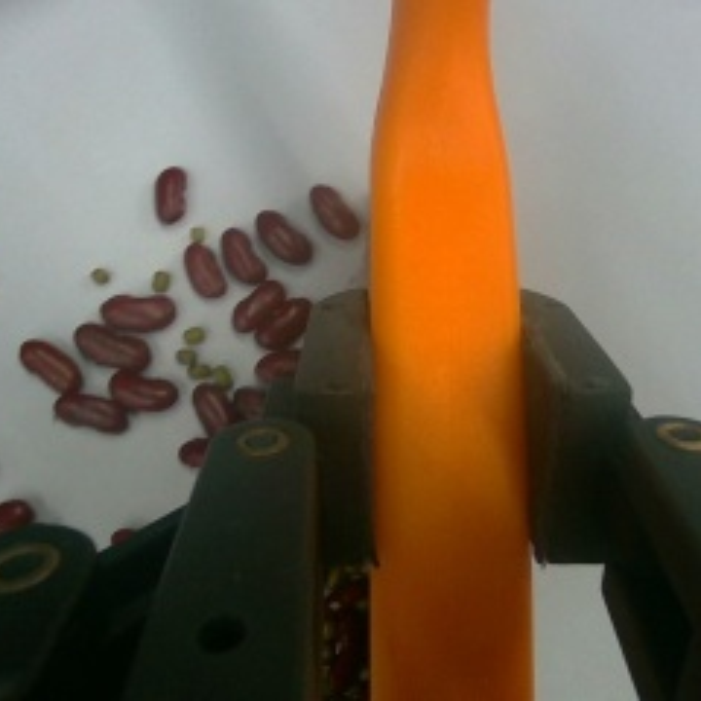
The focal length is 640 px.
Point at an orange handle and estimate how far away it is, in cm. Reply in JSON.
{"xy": [451, 579], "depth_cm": 8.3}
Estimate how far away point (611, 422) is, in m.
0.075
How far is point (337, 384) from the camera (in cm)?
7.7
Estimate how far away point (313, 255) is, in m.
0.161
